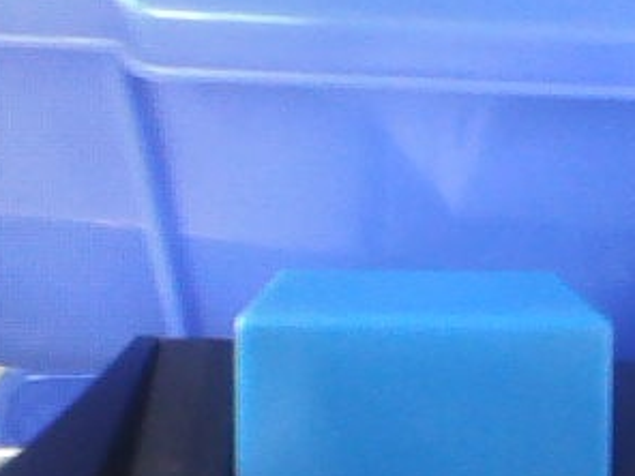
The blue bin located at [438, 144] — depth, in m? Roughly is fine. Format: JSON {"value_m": 0.23}
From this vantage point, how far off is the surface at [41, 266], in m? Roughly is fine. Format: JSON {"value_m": 0.28}
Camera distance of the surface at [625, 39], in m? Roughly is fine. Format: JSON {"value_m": 0.18}
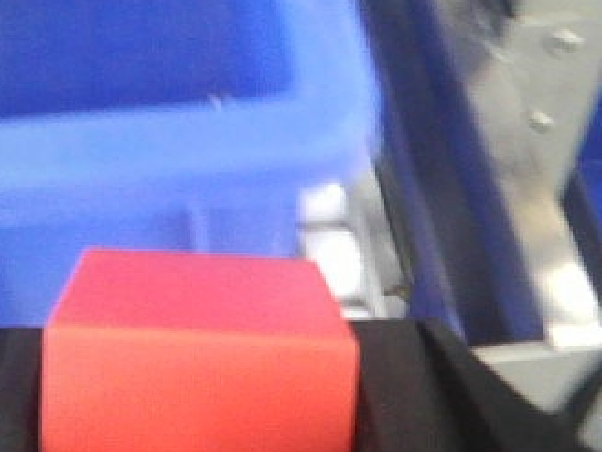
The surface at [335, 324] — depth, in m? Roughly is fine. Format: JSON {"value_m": 0.10}
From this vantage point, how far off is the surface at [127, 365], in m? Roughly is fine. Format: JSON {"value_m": 0.09}
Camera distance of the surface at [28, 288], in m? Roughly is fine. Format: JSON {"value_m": 0.27}
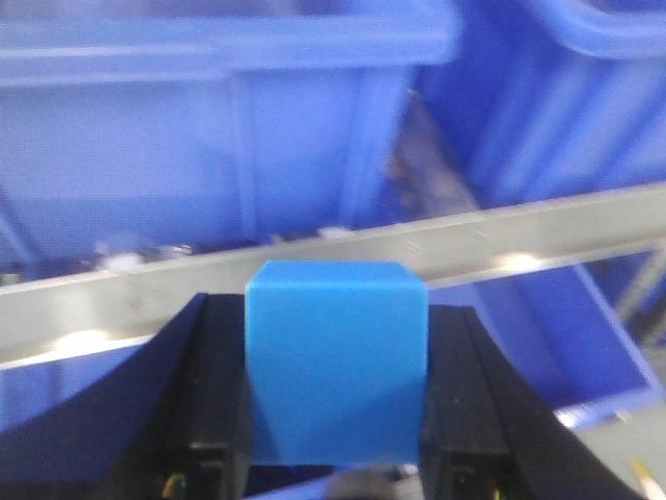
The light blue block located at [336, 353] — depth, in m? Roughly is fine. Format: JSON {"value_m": 0.09}
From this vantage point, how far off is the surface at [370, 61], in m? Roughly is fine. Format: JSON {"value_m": 0.28}
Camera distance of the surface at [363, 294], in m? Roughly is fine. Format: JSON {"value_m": 0.09}
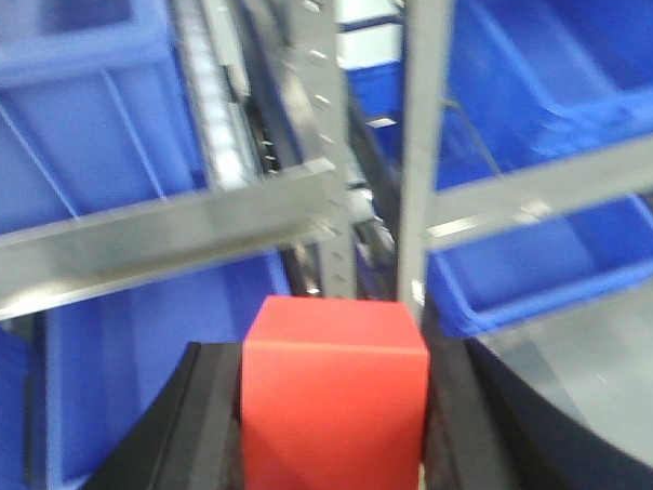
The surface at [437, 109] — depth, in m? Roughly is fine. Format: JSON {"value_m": 0.53}
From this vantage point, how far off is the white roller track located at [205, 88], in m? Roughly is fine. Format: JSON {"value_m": 0.62}
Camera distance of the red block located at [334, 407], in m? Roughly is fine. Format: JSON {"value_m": 0.09}
